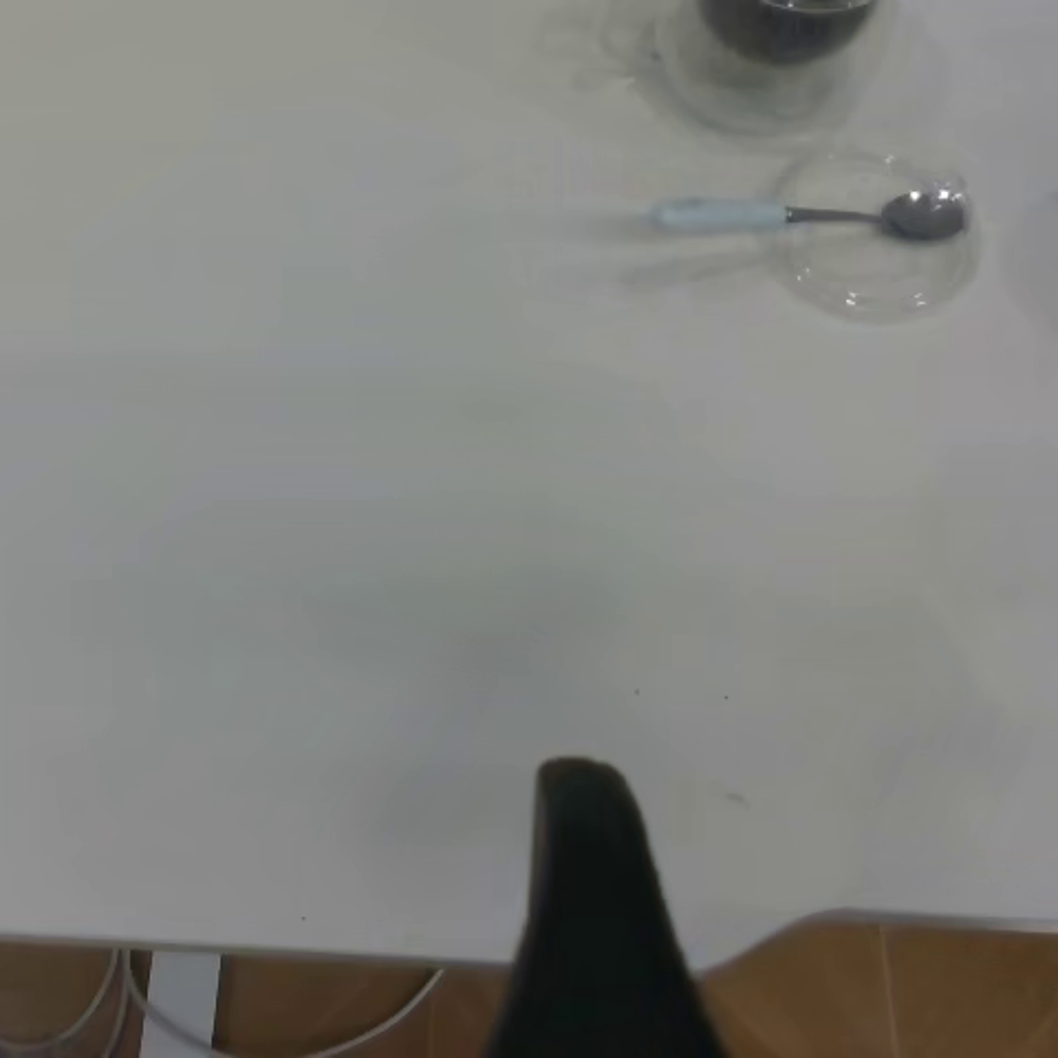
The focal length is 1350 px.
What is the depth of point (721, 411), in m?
0.53
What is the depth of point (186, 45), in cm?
61.6
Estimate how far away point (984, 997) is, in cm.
102.6
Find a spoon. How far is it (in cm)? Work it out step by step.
Location: (918, 214)
Edges: (658, 225), (966, 215)
Span in the image = √((966 - 658)² + (225 - 215)²) = 308 px
Real span ≈ 12.6 cm
Depth = focal length × real span / span in the image = 1350 × 12.6 / 308 = 55.2 cm
